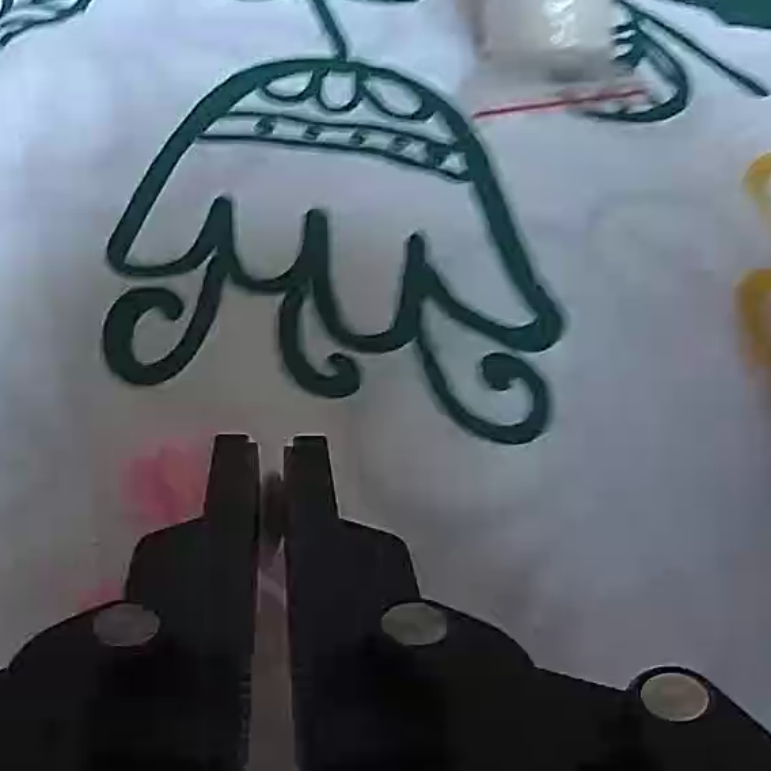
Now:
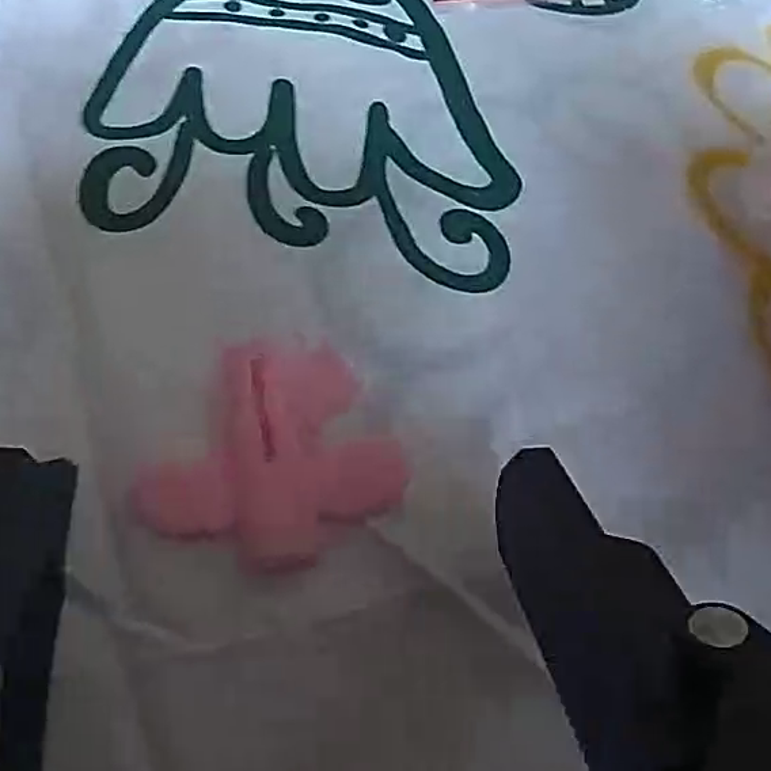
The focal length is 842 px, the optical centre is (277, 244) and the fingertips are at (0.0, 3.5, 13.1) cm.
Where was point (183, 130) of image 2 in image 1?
[213, 268]
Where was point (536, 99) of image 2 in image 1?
[582, 221]
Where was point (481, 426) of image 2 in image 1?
[518, 592]
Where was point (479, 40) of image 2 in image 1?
[523, 156]
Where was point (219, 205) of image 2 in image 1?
[248, 352]
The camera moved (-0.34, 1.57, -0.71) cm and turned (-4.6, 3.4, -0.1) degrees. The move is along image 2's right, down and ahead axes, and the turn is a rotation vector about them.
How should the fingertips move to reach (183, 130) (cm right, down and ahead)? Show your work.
Same point in image 1: (213, 268)
Lens distortion: small
With the camera's turn undone = (213, 268) rotated by (4.6, -3.4, 0.1) degrees = (162, 200)
Parallax in y = 200 - 130 = 70 px
Pixels from centre = 200 - 244 = -44 px
Depth = (focal length * move down - pixels from centre * move ahead) / parallax = (842 * 1.57 - (-44) * (-0.71)) / 70 = (1321.94 - 31.24) / 70 = 1290.7 / 70 = 18.4 cm
Right of the camera = (x - centre x) * depth / focal length = (183 - 277) * 18.4 / 842 = -2.1 cm
Down from the camera = (y - centre y) * depth / focal length = (130 - 244) * 18.4 / 842 = -2.5 cm
Offset = (right, down, depth) - fingertips = (-2.1, -2.5, 18.4) - (0.0, 3.5, 13.1) = (-2.1, -6.0, 5.3) cm
Between the fingers? no
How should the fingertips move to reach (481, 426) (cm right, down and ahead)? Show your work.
Same point in image 1: (518, 592)
Lens distortion: too large to triangulate
Estimated depth ~ 14.3 cm
Right of the camera ~ 3.6 cm
Down from the camera ~ 3.2 cm
Offset = (right, down, depth) - fingertips = (3.6, 3.2, 14.3) - (0.0, 3.5, 13.1) = (3.6, -0.3, 1.2) cm
Between the fingers? maybe
